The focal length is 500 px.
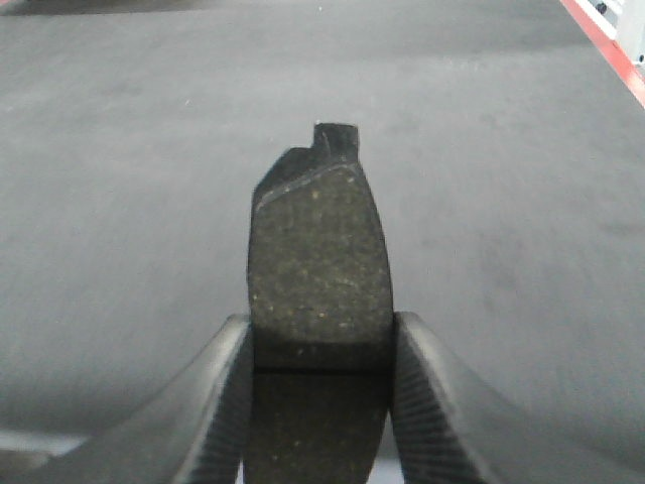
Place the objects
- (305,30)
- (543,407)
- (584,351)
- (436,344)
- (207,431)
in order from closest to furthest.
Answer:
(207,431), (436,344), (543,407), (584,351), (305,30)

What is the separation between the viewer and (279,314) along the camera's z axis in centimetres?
12.9

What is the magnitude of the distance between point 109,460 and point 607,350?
15.22 inches

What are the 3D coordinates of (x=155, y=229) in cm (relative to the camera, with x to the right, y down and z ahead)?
(-16.9, 0.3, 50.9)

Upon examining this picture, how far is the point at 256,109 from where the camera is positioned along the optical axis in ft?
2.30

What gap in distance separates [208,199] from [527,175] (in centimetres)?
34.4

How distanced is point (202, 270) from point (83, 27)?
82.3 centimetres

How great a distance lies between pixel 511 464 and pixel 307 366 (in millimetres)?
70

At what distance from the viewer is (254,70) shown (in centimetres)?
80.7

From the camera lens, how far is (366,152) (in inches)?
23.21

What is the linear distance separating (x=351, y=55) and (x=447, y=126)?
274 mm

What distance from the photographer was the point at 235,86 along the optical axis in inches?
30.15

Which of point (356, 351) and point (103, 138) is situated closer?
point (356, 351)

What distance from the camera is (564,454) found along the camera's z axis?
0.228ft

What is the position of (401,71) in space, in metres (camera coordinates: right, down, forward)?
(0.122, -0.238, 0.761)

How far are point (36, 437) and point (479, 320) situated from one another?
33.5 centimetres

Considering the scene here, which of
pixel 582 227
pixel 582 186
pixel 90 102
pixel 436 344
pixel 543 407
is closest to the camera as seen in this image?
pixel 436 344

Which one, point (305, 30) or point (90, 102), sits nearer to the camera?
point (90, 102)

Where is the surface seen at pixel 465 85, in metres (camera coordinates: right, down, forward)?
(0.203, -0.200, 0.706)

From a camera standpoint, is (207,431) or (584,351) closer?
(207,431)

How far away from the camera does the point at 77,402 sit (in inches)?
14.45

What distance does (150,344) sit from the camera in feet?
1.30

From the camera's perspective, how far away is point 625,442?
1.042 feet
